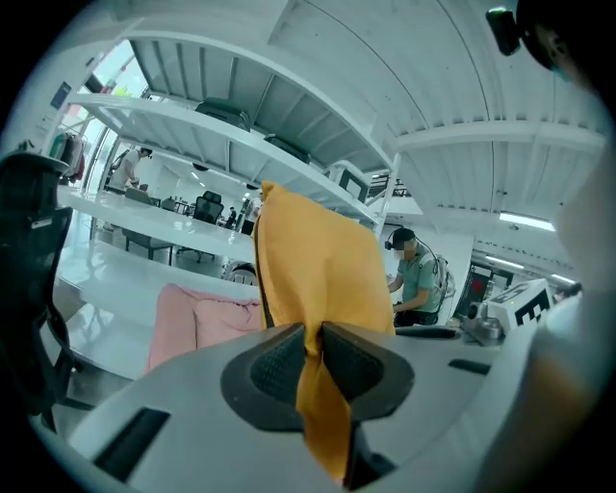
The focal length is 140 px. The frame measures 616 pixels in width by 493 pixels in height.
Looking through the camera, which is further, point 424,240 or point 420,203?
point 424,240

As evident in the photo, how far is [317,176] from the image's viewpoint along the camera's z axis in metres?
0.61

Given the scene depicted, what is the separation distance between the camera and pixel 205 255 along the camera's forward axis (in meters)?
2.19

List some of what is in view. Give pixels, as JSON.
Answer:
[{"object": "pillow", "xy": [313, 271]}]

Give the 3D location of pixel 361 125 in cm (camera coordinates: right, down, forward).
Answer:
(58.3, -138.9, 131.3)

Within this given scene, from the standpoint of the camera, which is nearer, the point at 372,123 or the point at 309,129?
the point at 309,129

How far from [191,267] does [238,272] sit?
42.07 inches

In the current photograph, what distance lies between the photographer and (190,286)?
753 mm

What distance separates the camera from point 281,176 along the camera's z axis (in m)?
0.75

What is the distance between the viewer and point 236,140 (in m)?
0.42

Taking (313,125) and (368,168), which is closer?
(313,125)

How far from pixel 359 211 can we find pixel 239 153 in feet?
2.36

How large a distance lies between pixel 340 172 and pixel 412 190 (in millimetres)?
2174

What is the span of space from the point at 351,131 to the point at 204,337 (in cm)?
120.7

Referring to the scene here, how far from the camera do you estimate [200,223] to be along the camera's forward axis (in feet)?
2.40

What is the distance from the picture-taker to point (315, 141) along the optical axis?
0.92 metres

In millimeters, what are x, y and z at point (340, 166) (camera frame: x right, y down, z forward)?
(175, -474, 770)

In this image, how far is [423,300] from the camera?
100.3 centimetres
